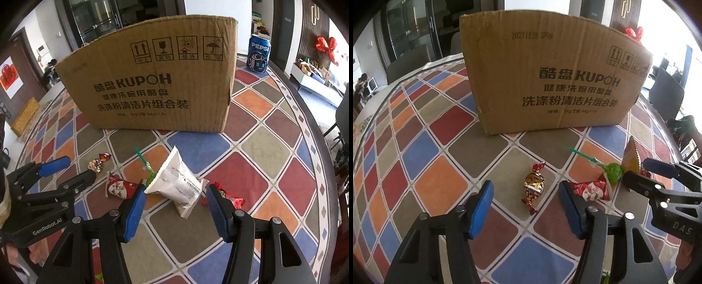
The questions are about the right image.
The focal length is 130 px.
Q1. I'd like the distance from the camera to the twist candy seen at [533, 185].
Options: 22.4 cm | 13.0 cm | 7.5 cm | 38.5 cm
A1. 13.0 cm

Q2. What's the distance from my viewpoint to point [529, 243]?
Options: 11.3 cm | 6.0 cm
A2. 11.3 cm

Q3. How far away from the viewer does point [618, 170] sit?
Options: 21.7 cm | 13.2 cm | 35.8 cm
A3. 13.2 cm

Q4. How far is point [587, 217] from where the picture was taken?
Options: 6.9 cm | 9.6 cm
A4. 6.9 cm

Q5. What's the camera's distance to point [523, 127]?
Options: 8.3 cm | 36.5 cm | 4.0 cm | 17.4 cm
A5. 17.4 cm

